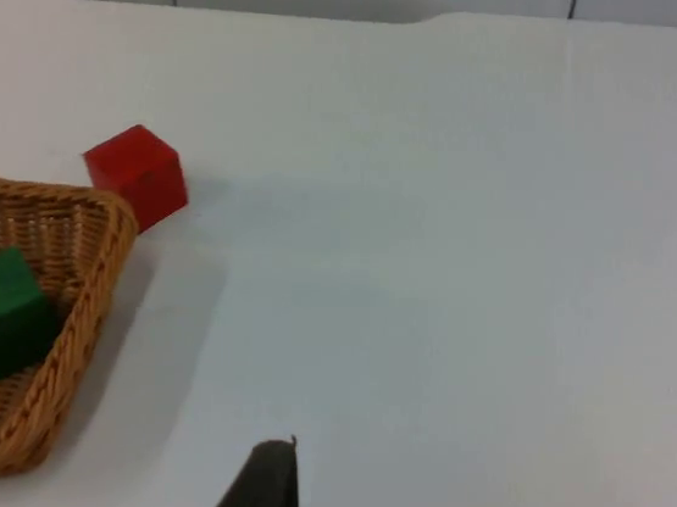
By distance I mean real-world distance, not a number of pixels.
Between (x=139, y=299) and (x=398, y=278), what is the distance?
177 millimetres

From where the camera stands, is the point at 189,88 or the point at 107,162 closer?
the point at 107,162

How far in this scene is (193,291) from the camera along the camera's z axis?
1.665 feet

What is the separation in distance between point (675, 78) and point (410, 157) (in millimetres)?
255

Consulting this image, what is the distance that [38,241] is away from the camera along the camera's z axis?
0.497m

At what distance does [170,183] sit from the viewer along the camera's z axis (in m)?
0.541

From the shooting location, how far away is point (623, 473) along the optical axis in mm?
410

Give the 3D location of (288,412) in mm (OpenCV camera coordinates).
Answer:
(-30, 95, 440)

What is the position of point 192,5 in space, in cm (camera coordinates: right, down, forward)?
(-15.3, -25.9, 79.5)

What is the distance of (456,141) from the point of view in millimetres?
612

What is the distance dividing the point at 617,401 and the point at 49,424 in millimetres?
326

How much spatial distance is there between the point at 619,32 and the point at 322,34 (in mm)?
277

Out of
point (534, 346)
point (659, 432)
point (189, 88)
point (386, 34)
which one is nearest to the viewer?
point (659, 432)

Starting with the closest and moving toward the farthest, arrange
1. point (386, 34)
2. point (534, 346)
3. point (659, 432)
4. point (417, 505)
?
point (417, 505) < point (659, 432) < point (534, 346) < point (386, 34)

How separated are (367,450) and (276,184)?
23.9 cm

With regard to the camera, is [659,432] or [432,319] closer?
[659,432]

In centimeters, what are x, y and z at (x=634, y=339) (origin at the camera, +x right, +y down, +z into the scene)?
(18.7, 5.5, 47.3)

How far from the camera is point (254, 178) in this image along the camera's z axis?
1.923ft

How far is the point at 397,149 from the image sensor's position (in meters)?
0.607

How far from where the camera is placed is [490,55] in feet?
2.281

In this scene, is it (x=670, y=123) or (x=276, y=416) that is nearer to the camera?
(x=276, y=416)

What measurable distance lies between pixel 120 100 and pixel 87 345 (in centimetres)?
29.7

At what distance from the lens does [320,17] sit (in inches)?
30.86
